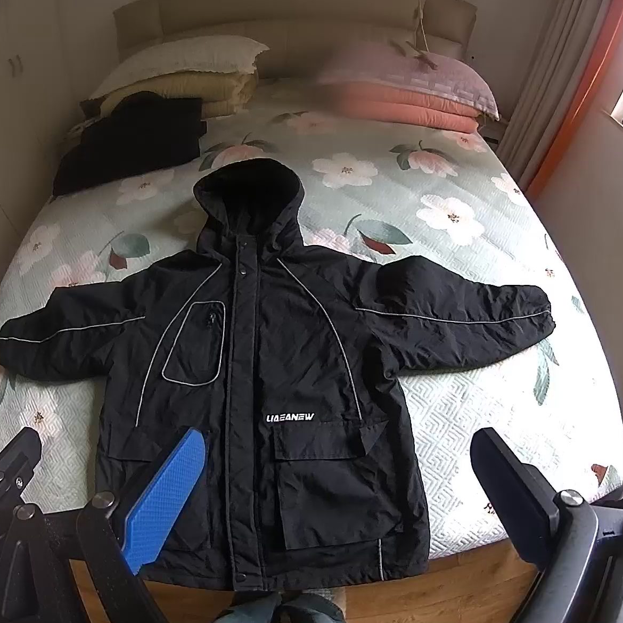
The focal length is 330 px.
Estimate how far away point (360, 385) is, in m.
0.53
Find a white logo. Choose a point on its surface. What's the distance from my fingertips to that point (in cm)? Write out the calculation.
Where the fingertips would meet: pixel (343, 425), depth ≈ 12.9 cm
White logo: pixel (289, 415), depth ≈ 48.7 cm
Forward = object depth − fingertip depth = 48.7 − 12.9 = 35.8 cm
Right of the fingertips ≈ -8.1 cm
Down from the fingertips ≈ 8.6 cm
Straight-line distance = √(forward² + right² + down²) = √(35.8² + (-8.1)² + 8.6²) = 37.7 cm
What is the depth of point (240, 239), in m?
0.63
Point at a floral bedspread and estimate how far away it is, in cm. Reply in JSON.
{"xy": [390, 191], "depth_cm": 83.2}
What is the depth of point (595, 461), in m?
0.52
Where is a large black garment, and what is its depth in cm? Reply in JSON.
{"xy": [262, 341], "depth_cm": 54.9}
